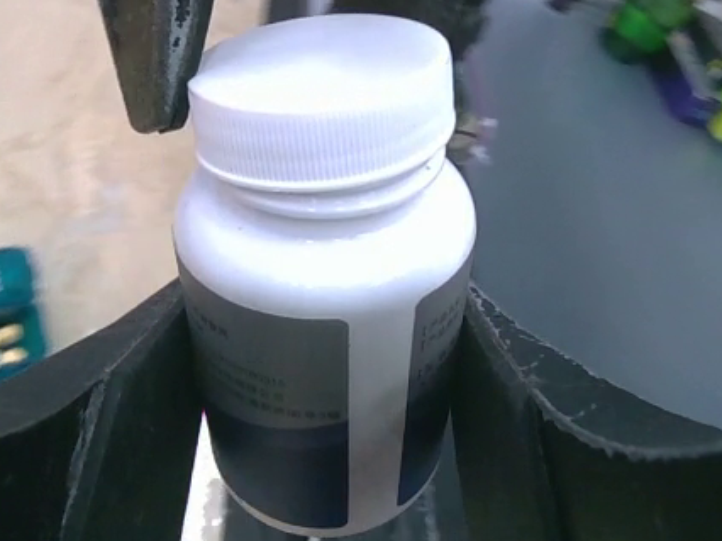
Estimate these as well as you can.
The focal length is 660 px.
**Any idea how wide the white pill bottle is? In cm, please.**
4.5 cm

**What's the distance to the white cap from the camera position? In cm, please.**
8.4 cm

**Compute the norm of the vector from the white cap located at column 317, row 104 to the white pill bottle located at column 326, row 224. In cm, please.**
1.7 cm

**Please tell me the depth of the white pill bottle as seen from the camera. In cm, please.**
9.1 cm

